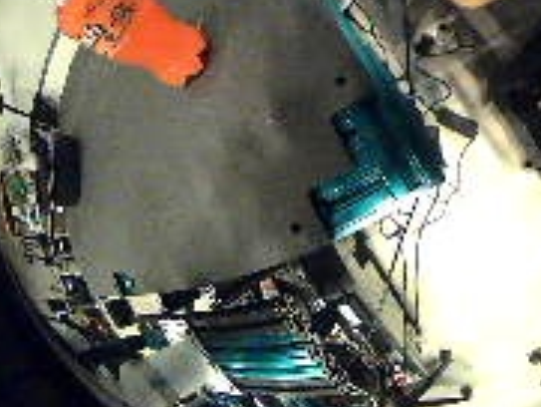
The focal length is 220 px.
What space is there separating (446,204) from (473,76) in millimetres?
629

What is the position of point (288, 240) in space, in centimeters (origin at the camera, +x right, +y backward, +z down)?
(1.4, -21.1, 3.2)

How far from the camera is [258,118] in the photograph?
0.213 metres

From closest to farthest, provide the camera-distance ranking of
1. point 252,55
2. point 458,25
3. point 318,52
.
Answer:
point 318,52, point 252,55, point 458,25

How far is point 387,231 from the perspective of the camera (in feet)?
3.062

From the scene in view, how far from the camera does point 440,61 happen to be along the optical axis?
68.4 centimetres

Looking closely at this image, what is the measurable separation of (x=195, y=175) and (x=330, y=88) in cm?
17.3

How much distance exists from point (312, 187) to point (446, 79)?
1.015 meters

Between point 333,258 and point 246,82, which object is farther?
point 333,258

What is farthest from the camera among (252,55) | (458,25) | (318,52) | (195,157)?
(458,25)

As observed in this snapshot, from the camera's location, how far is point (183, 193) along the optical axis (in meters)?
0.280

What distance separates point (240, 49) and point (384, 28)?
0.950 meters

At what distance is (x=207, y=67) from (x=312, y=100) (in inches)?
5.83

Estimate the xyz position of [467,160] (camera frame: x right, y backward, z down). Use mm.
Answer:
(819, -725, -113)

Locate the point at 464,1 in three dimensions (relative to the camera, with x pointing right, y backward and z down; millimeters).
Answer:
(183, -102, -193)

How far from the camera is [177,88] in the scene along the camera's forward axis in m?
0.279

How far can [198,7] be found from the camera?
262 mm

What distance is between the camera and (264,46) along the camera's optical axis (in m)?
0.203

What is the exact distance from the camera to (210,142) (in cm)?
24.9

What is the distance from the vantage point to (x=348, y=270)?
2.266 ft

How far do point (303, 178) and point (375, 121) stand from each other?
80mm

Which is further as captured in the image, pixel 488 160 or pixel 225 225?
pixel 488 160

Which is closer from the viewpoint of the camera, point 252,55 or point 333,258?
point 252,55
